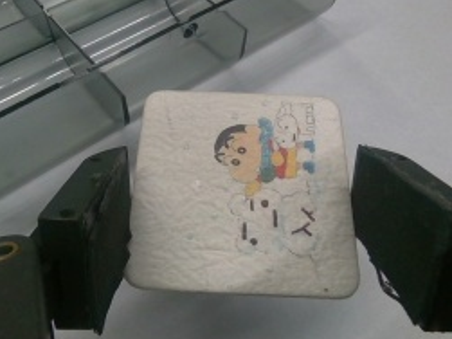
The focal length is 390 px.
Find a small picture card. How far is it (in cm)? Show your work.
Location: (242, 215)
Opposite edges: (134, 188), (348, 198)
Size in pixels = √((348 - 134)² + (198 - 188)²) = 214 px
Real size ≈ 5.1 cm
Depth = focal length · real size / size in pixels = 390 · 5.1 / 214 = 9.3 cm
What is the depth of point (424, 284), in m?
0.07
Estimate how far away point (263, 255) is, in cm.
8.7
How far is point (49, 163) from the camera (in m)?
0.14
